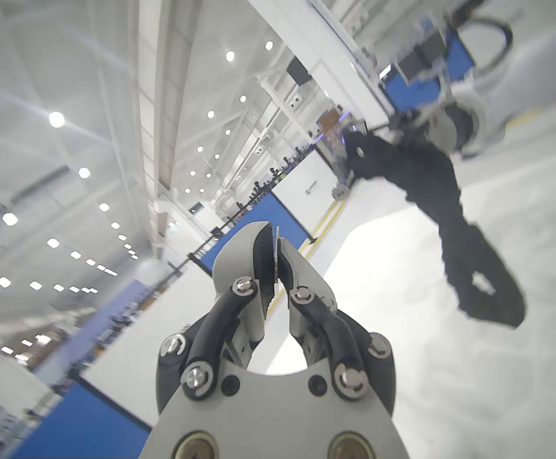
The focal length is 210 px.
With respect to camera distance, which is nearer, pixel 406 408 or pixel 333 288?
pixel 406 408

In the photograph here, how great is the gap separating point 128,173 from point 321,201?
388.7 cm

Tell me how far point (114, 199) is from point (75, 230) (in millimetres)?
956

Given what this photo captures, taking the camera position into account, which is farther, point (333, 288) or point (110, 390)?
point (110, 390)

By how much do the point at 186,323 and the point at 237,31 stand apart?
438.6 centimetres

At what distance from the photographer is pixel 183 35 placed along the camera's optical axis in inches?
106.64

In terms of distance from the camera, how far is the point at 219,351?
7.0 cm

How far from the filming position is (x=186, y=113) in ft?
12.551

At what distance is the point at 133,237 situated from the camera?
568.3 cm

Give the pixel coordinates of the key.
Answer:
[276, 254]

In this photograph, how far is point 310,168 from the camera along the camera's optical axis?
3.059 m

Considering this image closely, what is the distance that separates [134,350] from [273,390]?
6.771ft

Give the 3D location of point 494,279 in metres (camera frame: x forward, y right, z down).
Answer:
(0.140, 0.162, 0.031)

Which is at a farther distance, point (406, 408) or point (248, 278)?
point (406, 408)

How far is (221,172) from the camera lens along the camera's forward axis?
5.786m

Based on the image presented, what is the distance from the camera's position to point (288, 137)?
4.632 m

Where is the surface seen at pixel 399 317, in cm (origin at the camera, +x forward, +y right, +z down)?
(35.7, 22.4, 14.1)

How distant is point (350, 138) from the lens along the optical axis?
0.560 ft
